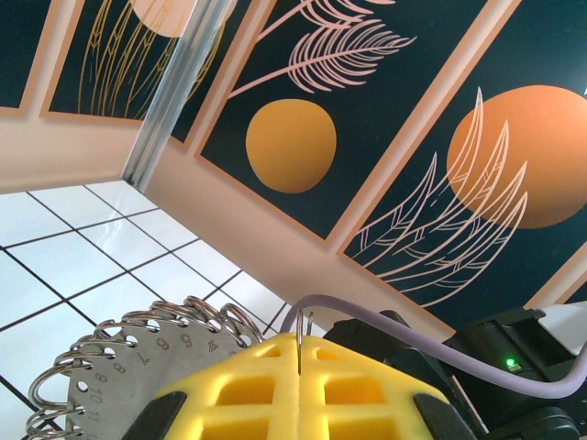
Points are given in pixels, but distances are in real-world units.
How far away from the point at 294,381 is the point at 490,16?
0.677 m

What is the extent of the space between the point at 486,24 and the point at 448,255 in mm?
380

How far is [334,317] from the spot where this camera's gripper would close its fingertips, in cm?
64.5

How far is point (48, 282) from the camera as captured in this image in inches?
16.21

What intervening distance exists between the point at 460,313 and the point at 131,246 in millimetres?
581

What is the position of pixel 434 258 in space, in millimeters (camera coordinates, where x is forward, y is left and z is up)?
(657, -259, -67)

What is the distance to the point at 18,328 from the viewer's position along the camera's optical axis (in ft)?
1.144

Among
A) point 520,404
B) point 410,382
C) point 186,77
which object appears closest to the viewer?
point 410,382

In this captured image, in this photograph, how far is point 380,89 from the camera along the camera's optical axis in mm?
625

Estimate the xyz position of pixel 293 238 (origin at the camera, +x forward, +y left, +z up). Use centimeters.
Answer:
(72.3, -0.3, -3.3)

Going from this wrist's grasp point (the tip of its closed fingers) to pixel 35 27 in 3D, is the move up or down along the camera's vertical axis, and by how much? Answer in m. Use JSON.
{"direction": "up", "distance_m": 0.271}

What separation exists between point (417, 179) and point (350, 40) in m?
0.266

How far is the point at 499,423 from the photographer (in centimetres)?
21.4

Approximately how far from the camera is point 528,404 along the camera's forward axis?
207 mm

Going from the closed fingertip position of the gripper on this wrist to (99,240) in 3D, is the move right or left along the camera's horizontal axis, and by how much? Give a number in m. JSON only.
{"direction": "left", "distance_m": 0.279}

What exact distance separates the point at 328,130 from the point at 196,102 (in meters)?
0.273

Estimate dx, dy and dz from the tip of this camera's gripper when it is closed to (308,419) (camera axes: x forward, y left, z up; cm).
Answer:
(-3.6, -0.1, 0.3)

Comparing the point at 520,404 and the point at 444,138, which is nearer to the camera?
the point at 520,404

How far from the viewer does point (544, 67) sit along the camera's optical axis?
0.553 m

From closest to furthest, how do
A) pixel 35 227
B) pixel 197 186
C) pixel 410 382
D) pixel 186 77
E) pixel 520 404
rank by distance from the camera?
1. pixel 410 382
2. pixel 520 404
3. pixel 35 227
4. pixel 186 77
5. pixel 197 186

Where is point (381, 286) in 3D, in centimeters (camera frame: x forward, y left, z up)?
(69.2, -17.1, -12.3)

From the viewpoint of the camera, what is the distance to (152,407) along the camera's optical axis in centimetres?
6.0

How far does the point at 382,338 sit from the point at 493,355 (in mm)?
78

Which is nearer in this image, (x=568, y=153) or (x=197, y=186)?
(x=568, y=153)

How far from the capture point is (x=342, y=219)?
69.0cm

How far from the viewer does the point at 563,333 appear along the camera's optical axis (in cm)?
24.1

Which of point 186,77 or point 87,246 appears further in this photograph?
point 186,77
